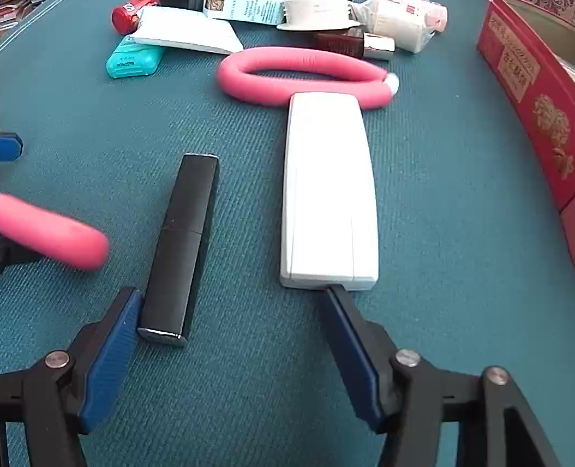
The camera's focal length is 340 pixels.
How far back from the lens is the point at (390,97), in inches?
Roughly 7.1in.

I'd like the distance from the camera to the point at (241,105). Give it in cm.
Approximately 18.5cm.

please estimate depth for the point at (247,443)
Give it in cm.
Somewhere near 10.0cm.

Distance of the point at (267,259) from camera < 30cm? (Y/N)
Y

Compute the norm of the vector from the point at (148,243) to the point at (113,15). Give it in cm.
23.9cm

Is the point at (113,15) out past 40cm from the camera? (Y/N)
N

